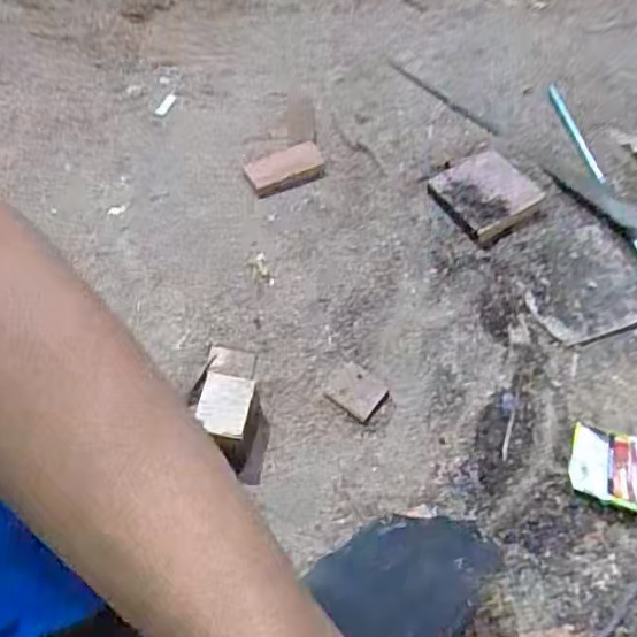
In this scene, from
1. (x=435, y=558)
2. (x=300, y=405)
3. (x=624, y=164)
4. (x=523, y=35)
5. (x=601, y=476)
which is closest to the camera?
(x=435, y=558)

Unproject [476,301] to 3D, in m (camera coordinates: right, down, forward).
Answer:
(0.136, -0.014, 0.571)

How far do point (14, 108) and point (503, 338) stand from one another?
62.0cm

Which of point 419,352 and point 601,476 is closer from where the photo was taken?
point 601,476

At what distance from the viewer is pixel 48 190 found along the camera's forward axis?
27.23 inches

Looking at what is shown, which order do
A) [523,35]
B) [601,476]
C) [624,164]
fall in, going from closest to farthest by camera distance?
[601,476]
[624,164]
[523,35]

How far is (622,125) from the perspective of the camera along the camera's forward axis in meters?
0.693

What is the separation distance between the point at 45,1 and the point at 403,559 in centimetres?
89.4

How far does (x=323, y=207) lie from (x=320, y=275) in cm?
8.1

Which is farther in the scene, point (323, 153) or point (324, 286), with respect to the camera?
point (323, 153)

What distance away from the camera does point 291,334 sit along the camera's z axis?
553 millimetres

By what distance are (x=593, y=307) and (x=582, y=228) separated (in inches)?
3.66

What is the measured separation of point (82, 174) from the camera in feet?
2.353

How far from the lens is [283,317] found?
1.837 feet

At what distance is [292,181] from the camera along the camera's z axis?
65.7 centimetres

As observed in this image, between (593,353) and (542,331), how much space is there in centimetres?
4.3

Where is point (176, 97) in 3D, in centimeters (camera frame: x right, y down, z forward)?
(-16.7, -26.0, 77.9)

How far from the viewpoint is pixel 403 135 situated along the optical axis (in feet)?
2.286

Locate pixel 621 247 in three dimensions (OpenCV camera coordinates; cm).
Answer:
(27.3, -6.4, 59.9)

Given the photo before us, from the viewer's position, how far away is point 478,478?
476 millimetres

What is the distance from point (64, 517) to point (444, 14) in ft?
2.724

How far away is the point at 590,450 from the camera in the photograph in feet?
1.570

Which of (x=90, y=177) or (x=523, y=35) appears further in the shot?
(x=523, y=35)
